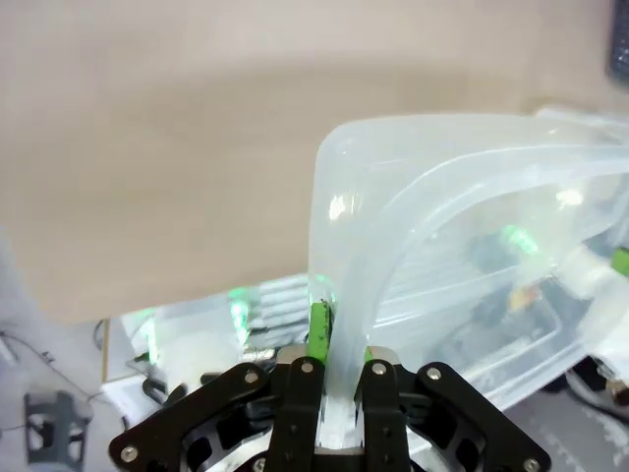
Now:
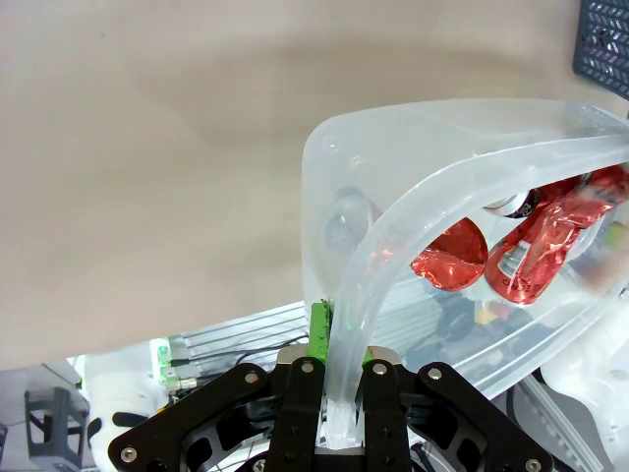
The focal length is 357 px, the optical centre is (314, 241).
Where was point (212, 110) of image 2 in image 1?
[388, 51]
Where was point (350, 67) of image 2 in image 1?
[478, 42]
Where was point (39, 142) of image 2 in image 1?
[227, 40]
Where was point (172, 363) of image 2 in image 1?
[251, 331]
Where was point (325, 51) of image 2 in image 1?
[465, 26]
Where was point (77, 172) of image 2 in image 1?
[259, 79]
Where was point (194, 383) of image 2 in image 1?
[266, 357]
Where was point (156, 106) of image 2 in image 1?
[347, 36]
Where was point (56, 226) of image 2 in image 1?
[216, 134]
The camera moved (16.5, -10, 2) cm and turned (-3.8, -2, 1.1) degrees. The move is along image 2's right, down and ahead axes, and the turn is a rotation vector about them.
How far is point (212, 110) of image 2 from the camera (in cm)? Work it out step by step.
Match in image 1: (388, 51)
Lens distortion: too large to triangulate
Depth by eye ≈ 27.7 cm
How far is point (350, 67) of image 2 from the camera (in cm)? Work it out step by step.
Match in image 1: (478, 42)
Lens distortion: too large to triangulate
Depth by eye ≈ 29.6 cm
